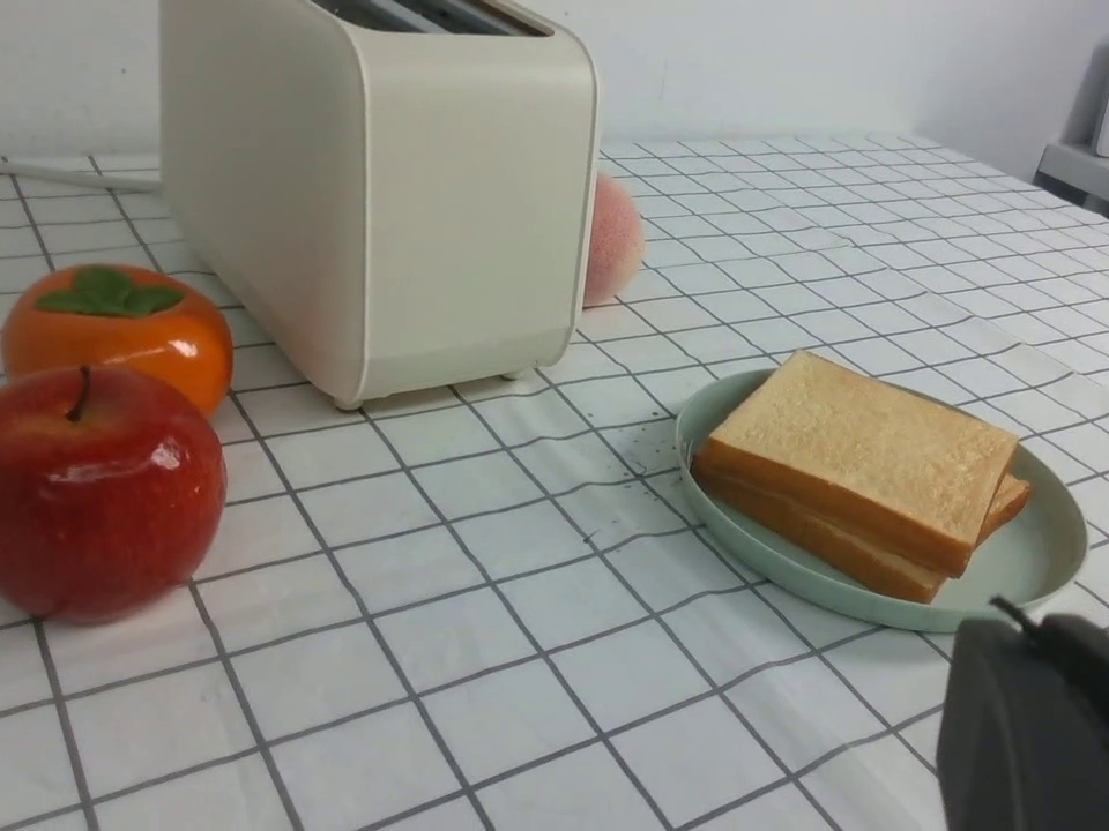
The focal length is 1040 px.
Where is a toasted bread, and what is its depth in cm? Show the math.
Position in the image: (884, 459)
Edges: (737, 408), (987, 507)
Span in pixels = sqrt((987 - 737)**2 + (507 - 408)**2) = 269 px
Physical span ~ 11.1 cm
Distance from the camera = focal length * physical span / span in pixels = 1040 * 11.1 / 269 = 42.9 cm
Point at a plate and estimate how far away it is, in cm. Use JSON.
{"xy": [1028, 558], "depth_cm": 46.0}
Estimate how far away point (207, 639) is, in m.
0.34
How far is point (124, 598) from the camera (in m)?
0.32
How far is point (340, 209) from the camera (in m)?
0.41
